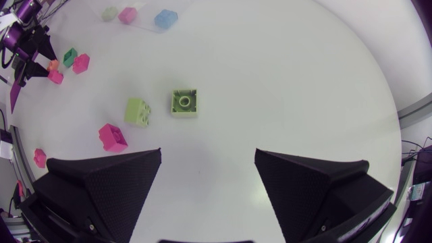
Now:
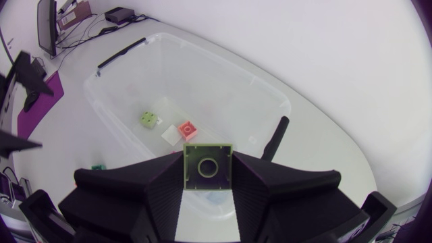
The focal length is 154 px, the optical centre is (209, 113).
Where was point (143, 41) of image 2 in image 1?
out of view
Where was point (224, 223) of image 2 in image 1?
[188, 53]
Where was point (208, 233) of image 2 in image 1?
[169, 68]
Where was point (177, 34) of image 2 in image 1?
out of view
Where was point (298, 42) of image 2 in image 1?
out of view
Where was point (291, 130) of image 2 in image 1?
out of view
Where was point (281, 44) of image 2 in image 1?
out of view
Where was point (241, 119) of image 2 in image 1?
out of view
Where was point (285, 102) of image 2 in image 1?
out of view
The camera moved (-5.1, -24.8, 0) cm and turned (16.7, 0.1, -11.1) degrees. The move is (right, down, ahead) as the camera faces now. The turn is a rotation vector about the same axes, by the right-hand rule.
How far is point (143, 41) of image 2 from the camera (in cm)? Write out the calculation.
In image 1: out of view, so can't triangulate
Estimated depth ≈ 24.3 cm
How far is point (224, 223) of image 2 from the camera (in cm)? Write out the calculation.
In image 1: (188, 53)
Lens distortion: too large to triangulate
Estimated depth ≈ 24.9 cm
